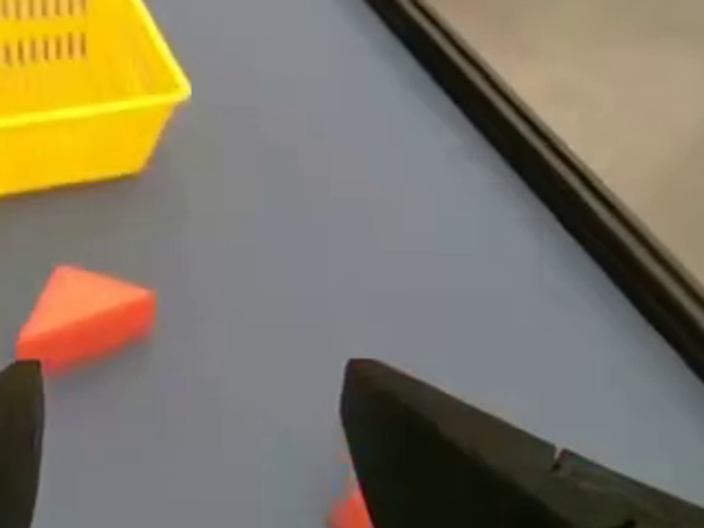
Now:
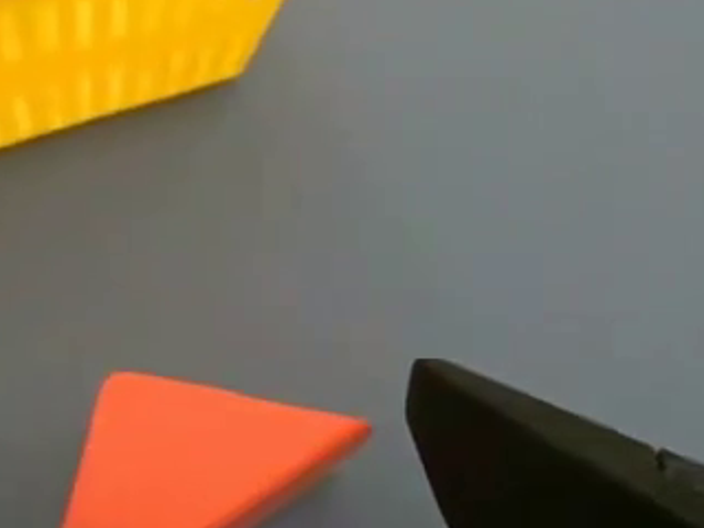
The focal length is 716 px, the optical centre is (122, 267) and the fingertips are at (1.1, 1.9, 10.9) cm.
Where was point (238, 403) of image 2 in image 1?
[106, 280]
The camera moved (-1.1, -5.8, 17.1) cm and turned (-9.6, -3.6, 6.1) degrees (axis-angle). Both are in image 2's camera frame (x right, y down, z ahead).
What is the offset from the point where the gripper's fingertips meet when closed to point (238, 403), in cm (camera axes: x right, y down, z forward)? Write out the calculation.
Match in image 1: (106, 280)
Lens distortion: small
With the camera's turn undone = (106, 280) rotated by (9.6, 3.6, -6.1) degrees = (146, 159)
Shift in y = 159 − 403 = -244 px
Pixels from centre = 159 − 267 = -108 px
Depth = (focal length × move down − pixels from centre × move ahead) ÷ shift = (716 × (-5.8) − (-108) × 17.1) ÷ (-244) = (-4152.8 − (-1846.8)) ÷ (-244) = -2306 ÷ (-244) = 9.5 cm
Right of the camera = (x − centre x) × depth ÷ focal length = (238 − 122) × 9.5 ÷ 716 = 1.5 cm
Down from the camera = (y − centre y) × depth ÷ focal length = (403 − 267) × 9.5 ÷ 716 = 1.8 cm
Offset = (right, down, depth) − fingertips = (1.5, 1.8, 9.5) − (1.1, 1.9, 10.9) = (0.4, -0.1, -1.4) cm
Between the fingers? yes
